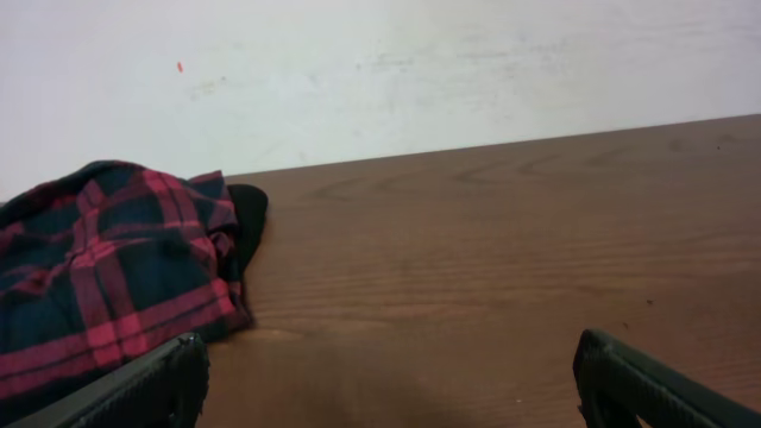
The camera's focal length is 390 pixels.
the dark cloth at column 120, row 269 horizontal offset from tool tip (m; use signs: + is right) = -0.18
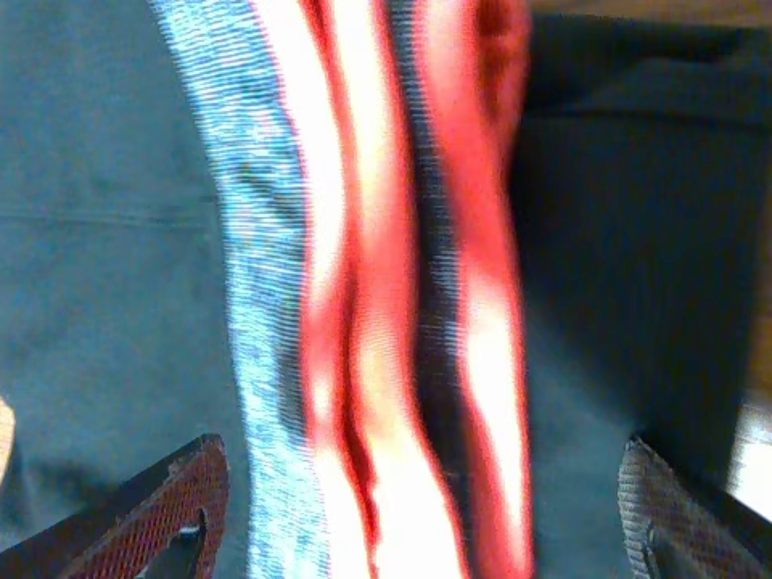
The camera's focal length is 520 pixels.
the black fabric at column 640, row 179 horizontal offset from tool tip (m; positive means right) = 0.04
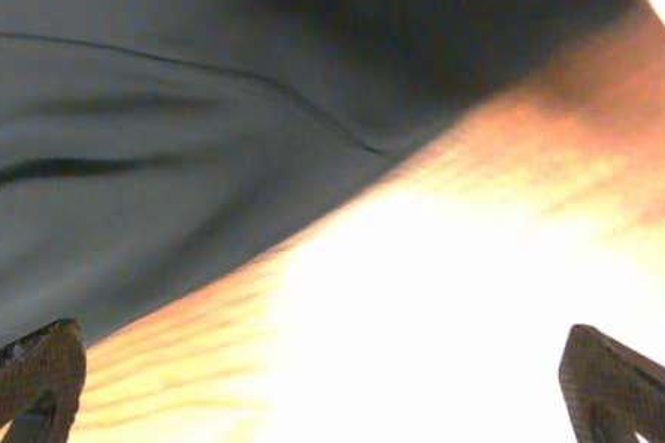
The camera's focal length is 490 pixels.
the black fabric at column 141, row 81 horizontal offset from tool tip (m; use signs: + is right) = -0.06
